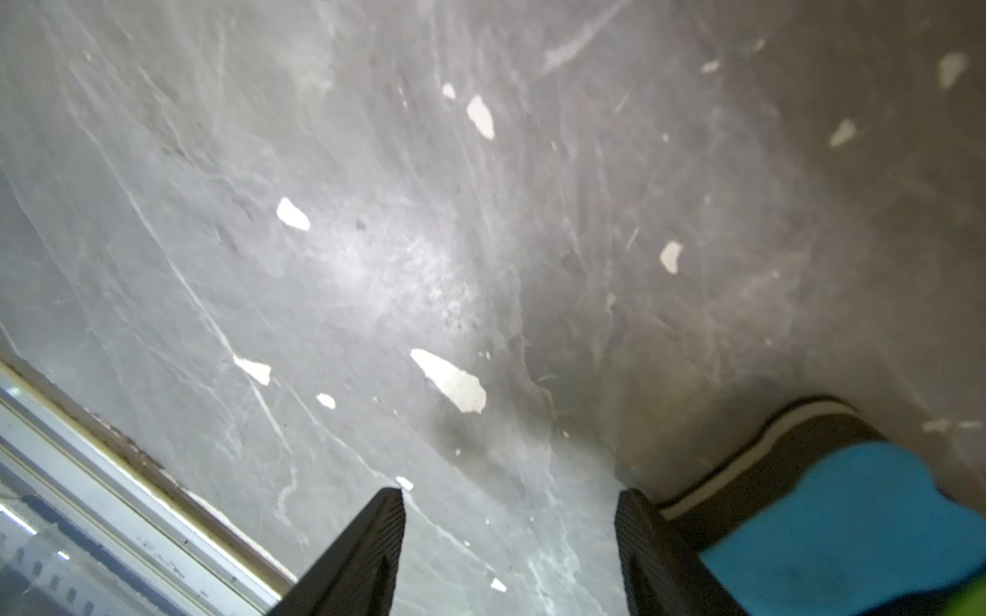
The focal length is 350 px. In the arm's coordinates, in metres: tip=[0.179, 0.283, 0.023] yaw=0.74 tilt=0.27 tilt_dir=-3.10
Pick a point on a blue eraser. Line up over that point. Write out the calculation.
Blue eraser: pixel (854, 522)
Going straight down, the gripper lands at: (515, 467)
Gap right in the image ≈ 0.077 m
Gap up in the image ≈ 0.014 m (as if seen from straight overhead; perspective puts the point's pixel below the landing spot)
Image right, in the arm's axes = (cos(yaw), sin(yaw)) = (cos(0.74), sin(0.74)) = (0.738, 0.674)
Image up, in the arm's axes = (-sin(yaw), cos(yaw)) = (-0.674, 0.738)
Move = gap right × image right + gap up × image up = 0.077 × (0.738, 0.674) + 0.014 × (-0.674, 0.738) = (0.047, 0.062) m
Target = tip + move = (0.179, 0.283) + (0.047, 0.062) = (0.226, 0.345) m
Length of the move = √(0.047² + 0.062²) = 0.078 m
Lined up before the move (within 0.02 m)? 0.078 ≥ 0.02, so no
